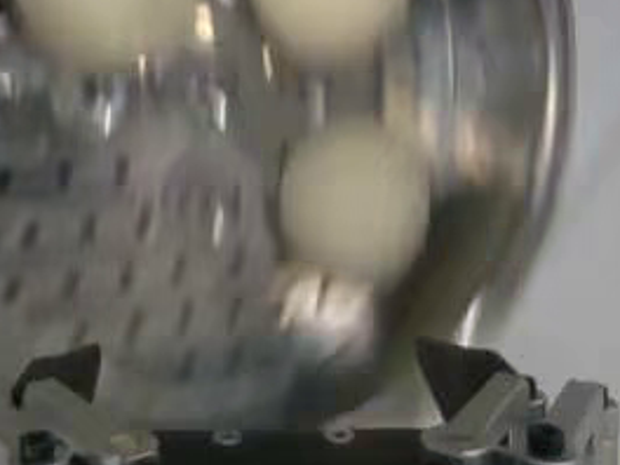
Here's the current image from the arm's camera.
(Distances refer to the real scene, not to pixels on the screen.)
Compute the norm of the vector from pixel (600, 160) to pixel (217, 221). -> roughly 45.5 centimetres
Which is closer to the camera if you compare pixel (57, 165) and pixel (442, 144)? -> pixel (57, 165)
At what distance from the camera does pixel (604, 179) appear? -> roughly 68.6 centimetres
the depth at pixel (95, 203)? -> roughly 31.5 centimetres
Tell me if pixel (600, 160) is nearer to the camera than 50 centimetres. Reply YES or NO. -> NO
Can you measure pixel (442, 144) to pixel (261, 210)? -> roughly 9.3 centimetres
From where this photo was taken, how far away is pixel (217, 221)? -> roughly 34.3 centimetres
